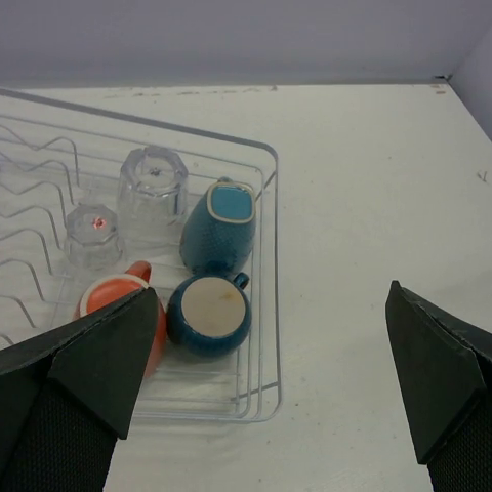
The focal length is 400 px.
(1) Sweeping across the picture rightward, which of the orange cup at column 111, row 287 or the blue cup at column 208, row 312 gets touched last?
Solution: the blue cup
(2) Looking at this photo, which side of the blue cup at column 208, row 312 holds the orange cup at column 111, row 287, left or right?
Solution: left
